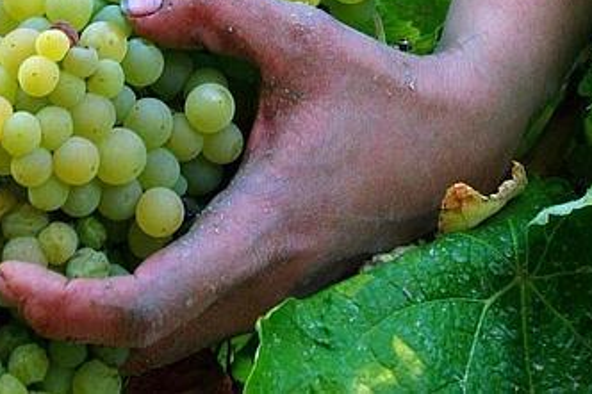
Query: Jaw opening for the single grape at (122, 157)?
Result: 1.7 centimetres
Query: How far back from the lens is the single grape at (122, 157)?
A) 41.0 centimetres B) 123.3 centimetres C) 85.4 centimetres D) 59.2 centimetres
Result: D)
